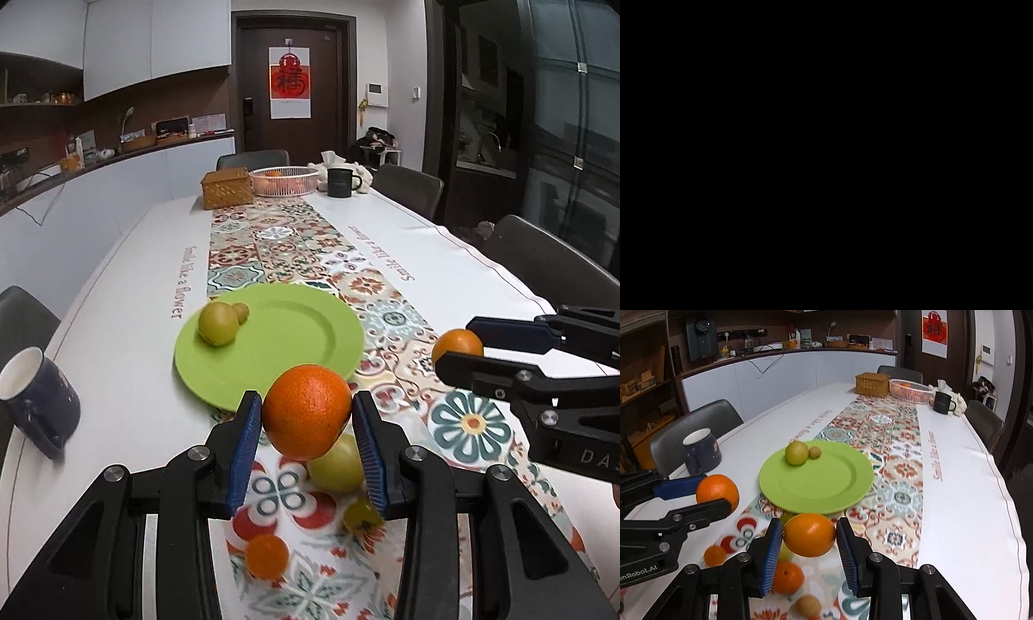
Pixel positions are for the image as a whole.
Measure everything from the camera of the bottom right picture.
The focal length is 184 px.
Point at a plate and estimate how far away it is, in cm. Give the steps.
Location: (824, 483)
Edge pixels: (759, 475), (873, 479)
Apparent size = √((873 - 759)² + (479 - 475)²) = 114 px
Physical size ≈ 21.2 cm
Depth = focal length × physical size / apparent size = 184 × 21.2 / 114 = 34.2 cm
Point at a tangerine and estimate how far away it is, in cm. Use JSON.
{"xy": [787, 576], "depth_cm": 17.8}
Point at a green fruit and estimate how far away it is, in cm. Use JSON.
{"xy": [796, 453], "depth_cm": 35.9}
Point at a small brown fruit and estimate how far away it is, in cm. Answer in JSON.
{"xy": [815, 452], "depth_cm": 38.6}
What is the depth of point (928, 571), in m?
0.059
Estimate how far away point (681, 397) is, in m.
0.780
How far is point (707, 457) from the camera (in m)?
0.378
